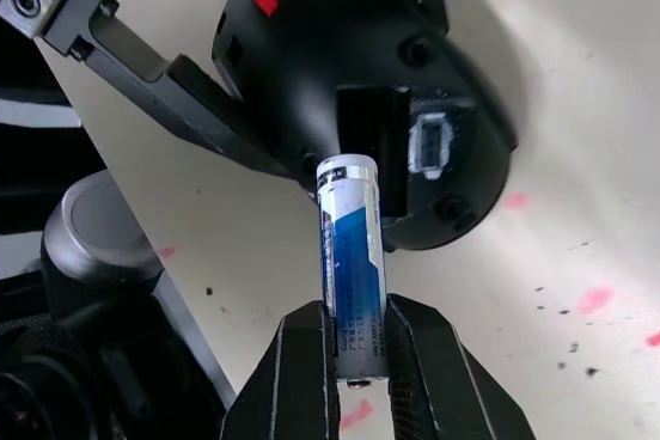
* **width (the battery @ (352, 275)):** 0.5 in
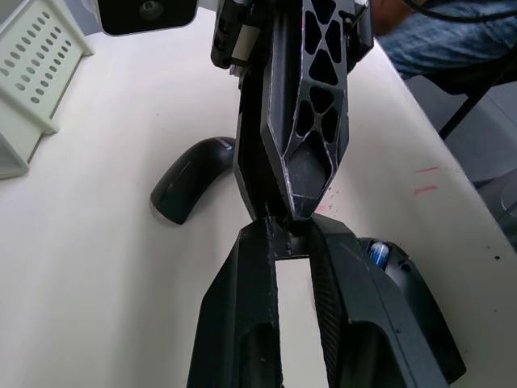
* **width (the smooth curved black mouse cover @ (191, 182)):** 1.6 in
